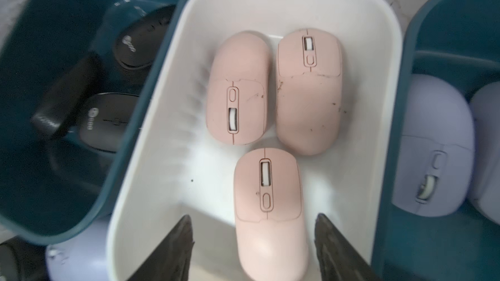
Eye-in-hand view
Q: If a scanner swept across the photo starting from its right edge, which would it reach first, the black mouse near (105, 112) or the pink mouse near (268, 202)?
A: The pink mouse
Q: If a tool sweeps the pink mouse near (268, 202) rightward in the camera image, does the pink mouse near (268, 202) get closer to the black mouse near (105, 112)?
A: No
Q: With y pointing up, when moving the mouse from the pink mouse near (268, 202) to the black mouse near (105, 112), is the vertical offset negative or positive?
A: Positive
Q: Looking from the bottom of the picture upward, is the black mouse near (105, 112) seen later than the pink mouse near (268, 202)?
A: Yes
